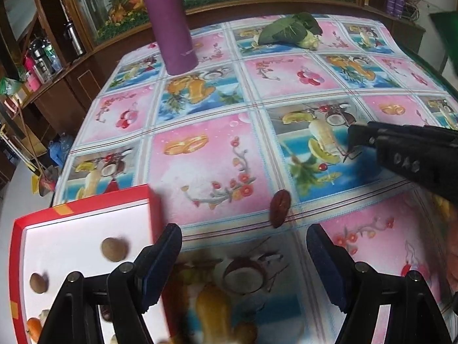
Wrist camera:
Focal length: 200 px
Horizontally, relative to the leafy green vegetable near (291, 30), is the upright purple flask near (168, 15) left or right in the picture?
Left.
Is the reddish-brown date near (280, 207) narrower than 1.2 inches or not? Return a boolean.
True
To get to the upright purple flask near (168, 15), which way along the depth axis does the red box near (82, 204) move, closer to the camera or farther from it?
Farther.
Up or down in the image: which way must the reddish-brown date near (280, 207) move to reach the leafy green vegetable near (291, 30)?
Up.
To place the red box near (82, 204) at the upright purple flask near (168, 15), which direction across the image would it travel, left or right?
Right.
I'm trying to figure out the layout here. Is the reddish-brown date near (280, 207) on the left or the right of the upright purple flask near (168, 15) in the photo?
Right.
